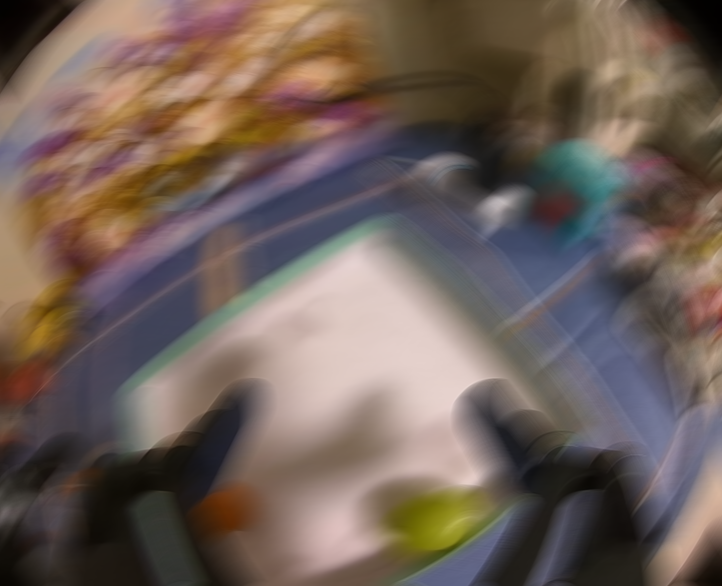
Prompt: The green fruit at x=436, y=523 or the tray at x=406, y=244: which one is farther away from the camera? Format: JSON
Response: {"value": "tray"}

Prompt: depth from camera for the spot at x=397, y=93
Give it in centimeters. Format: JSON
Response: {"value_cm": 37.5}

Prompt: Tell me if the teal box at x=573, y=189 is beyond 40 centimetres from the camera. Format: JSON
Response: {"value": false}

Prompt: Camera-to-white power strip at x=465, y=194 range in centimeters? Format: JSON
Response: {"value_cm": 25.3}

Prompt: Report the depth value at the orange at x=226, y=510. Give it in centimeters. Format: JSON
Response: {"value_cm": 13.1}

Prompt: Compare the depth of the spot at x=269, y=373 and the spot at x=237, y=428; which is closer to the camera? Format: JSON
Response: {"value": "spot at x=237, y=428"}

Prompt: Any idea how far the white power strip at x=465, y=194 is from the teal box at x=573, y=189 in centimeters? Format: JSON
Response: {"value_cm": 11.6}

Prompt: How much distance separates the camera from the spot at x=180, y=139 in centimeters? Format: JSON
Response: {"value_cm": 24.7}

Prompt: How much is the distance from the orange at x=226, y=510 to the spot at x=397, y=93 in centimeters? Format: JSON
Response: {"value_cm": 58.7}

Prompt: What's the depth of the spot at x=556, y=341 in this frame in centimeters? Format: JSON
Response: {"value_cm": 18.0}

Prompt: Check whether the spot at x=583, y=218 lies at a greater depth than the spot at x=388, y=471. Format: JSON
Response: {"value": true}

